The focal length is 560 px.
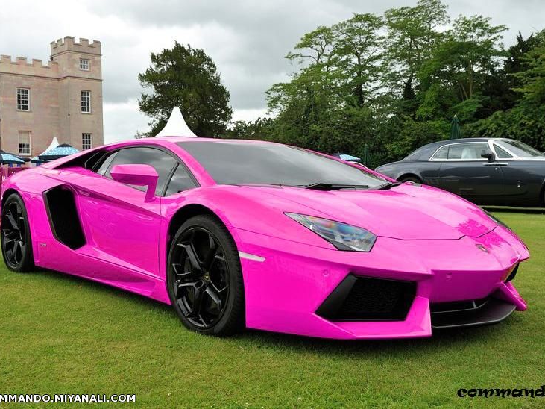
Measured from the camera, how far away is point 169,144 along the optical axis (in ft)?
12.1

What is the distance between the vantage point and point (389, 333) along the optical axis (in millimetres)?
2521

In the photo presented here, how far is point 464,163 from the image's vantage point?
10271 mm

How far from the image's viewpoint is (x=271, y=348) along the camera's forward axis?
2734 mm

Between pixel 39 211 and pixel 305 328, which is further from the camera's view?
pixel 39 211

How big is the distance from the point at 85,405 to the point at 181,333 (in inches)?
35.0

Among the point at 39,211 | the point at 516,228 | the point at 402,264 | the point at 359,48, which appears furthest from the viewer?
the point at 359,48

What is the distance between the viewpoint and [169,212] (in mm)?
3260

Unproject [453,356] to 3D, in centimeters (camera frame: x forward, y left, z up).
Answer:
(259, -84, -70)

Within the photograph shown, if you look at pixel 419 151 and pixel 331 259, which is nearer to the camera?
pixel 331 259

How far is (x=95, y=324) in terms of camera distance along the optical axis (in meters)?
3.23

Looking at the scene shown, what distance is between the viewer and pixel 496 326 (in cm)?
307

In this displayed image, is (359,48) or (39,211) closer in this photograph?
(39,211)

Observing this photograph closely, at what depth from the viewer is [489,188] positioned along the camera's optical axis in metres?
9.95

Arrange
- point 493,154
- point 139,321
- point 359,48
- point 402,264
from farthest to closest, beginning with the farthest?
point 359,48 → point 493,154 → point 139,321 → point 402,264

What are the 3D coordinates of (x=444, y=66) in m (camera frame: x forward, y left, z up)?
(37.46, -11.57, 9.29)

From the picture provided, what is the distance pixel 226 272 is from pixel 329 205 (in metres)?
0.64

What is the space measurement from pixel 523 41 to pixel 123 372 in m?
34.5

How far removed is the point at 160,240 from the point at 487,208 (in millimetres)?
9871

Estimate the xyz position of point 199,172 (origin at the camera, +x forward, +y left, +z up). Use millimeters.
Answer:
(3332, 436, 194)

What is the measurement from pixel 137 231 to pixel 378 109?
35.0 m

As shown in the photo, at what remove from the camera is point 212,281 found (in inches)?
118

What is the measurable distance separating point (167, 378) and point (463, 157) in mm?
9049
